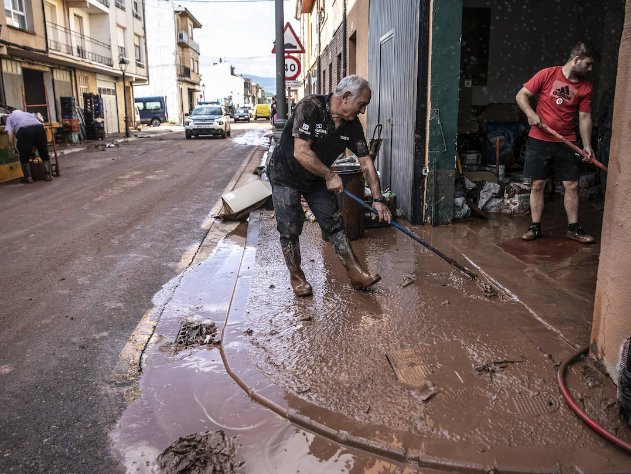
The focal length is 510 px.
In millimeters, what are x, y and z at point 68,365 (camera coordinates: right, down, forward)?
(-1567, 813, 3285)

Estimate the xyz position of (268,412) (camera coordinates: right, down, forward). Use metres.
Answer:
(-0.24, 0.91, 2.65)

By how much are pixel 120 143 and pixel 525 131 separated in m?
19.4

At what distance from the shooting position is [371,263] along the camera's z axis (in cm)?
495

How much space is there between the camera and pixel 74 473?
7.46ft

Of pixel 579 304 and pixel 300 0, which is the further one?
pixel 300 0

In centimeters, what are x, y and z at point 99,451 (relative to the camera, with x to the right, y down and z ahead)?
(-101, 101, 242)

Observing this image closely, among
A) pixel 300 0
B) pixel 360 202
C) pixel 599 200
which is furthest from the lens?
pixel 300 0

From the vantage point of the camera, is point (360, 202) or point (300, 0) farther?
point (300, 0)

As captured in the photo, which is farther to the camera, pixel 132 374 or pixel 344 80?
pixel 344 80

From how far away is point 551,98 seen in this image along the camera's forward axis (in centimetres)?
514

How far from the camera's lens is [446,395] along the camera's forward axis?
268 centimetres

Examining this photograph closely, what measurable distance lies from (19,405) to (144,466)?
1012mm

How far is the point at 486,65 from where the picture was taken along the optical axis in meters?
9.57

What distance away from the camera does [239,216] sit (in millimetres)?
7382

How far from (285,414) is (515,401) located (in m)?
1.18

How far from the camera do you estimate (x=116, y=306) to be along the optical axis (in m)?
4.28

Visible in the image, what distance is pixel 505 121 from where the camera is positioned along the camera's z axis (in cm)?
926

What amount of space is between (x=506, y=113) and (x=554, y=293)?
256 inches

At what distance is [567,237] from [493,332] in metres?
2.74

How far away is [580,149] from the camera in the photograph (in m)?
4.84

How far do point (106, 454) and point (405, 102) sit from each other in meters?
5.53

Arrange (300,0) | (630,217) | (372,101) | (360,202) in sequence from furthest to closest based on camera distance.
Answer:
(300,0), (372,101), (360,202), (630,217)
